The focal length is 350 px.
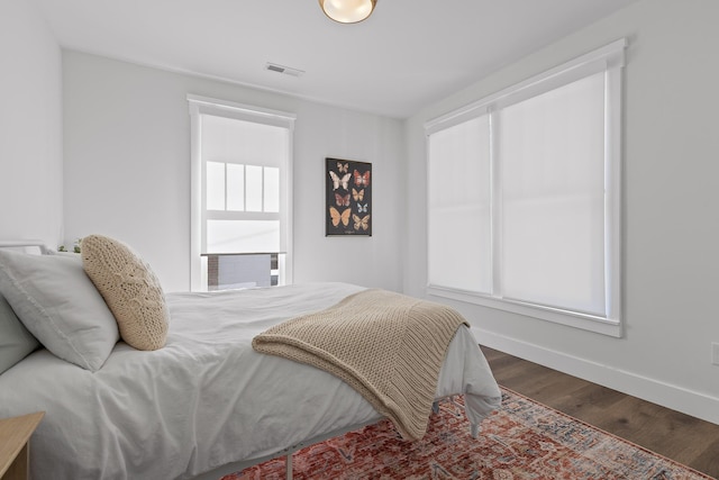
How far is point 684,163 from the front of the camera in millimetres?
2166

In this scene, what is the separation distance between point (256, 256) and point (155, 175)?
3.94 feet

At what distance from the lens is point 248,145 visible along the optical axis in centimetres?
361

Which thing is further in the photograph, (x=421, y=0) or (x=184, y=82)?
(x=184, y=82)

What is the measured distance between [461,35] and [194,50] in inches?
84.8

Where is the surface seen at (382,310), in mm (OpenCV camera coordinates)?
(117, 358, 1770)

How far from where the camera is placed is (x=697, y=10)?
210 centimetres

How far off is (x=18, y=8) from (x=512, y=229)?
3751mm

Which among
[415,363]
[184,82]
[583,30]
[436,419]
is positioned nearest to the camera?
[415,363]

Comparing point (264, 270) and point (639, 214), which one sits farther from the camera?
point (264, 270)

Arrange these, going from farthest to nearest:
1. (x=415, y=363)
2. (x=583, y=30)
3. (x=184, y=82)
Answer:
(x=184, y=82), (x=583, y=30), (x=415, y=363)

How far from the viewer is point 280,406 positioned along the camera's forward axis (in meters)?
1.27

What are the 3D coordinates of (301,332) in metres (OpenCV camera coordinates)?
(-0.24, 0.38, 1.43)

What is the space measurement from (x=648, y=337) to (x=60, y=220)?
438 cm

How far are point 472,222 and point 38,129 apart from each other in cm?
355

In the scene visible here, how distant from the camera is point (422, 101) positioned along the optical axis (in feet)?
13.2

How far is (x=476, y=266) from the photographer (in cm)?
358

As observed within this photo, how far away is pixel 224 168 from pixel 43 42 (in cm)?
150

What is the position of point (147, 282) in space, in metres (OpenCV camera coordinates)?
(-0.80, 0.16, 1.33)

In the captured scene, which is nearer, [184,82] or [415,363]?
[415,363]

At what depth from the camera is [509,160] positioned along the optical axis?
3.23m

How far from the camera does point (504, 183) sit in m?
3.28

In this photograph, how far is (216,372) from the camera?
1.21 metres
